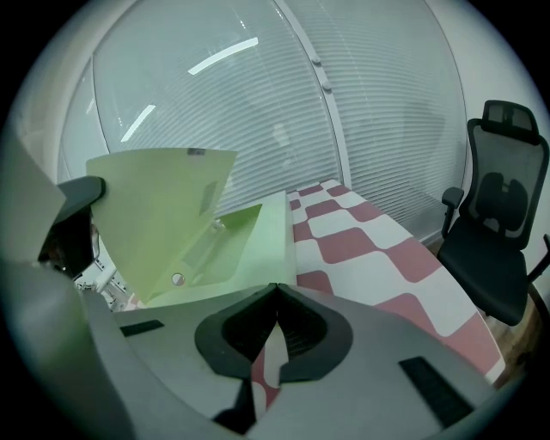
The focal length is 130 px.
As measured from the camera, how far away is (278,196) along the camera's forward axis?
34.5 centimetres

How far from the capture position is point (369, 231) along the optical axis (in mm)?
199

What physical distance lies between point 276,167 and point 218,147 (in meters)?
0.24

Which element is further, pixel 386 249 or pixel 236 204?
pixel 236 204

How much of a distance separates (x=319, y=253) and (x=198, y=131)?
0.59m

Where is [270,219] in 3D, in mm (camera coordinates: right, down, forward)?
(-10, 1, 247)

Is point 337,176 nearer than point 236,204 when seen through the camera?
Yes

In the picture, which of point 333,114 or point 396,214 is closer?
point 333,114

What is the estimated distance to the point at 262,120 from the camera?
0.40 meters

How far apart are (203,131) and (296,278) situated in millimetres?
581

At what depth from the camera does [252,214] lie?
355 millimetres

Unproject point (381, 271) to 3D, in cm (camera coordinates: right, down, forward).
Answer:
(14.1, 7.0, 13.8)

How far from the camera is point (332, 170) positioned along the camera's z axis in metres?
0.49

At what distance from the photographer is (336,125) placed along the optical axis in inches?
15.00

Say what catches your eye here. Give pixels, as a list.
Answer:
- lifted cover (159, 210)

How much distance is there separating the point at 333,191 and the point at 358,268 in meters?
0.28

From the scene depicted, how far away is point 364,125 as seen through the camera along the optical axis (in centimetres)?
37.9

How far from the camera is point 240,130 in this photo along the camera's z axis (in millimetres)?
419
